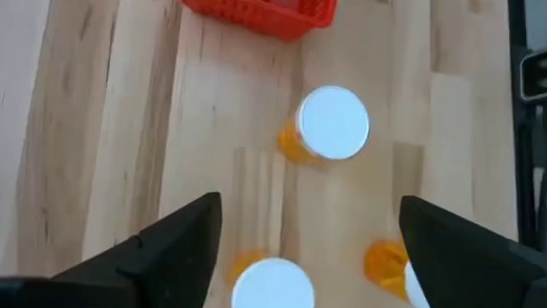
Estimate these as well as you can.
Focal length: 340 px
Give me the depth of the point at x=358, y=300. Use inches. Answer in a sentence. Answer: The z-distance from the camera to the point at x=358, y=300 is 10.2 inches.
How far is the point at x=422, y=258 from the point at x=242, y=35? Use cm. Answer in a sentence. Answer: The distance of the point at x=422, y=258 from the point at x=242, y=35 is about 22.3 centimetres.
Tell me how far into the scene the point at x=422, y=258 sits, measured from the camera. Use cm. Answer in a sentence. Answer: The depth of the point at x=422, y=258 is 9.2 centimetres.
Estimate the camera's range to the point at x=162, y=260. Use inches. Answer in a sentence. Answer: The z-distance from the camera to the point at x=162, y=260 is 2.6 inches.
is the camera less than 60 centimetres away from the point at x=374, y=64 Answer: Yep
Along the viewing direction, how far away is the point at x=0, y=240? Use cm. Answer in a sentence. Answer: The camera sees the point at x=0, y=240 at a depth of 21.3 centimetres.
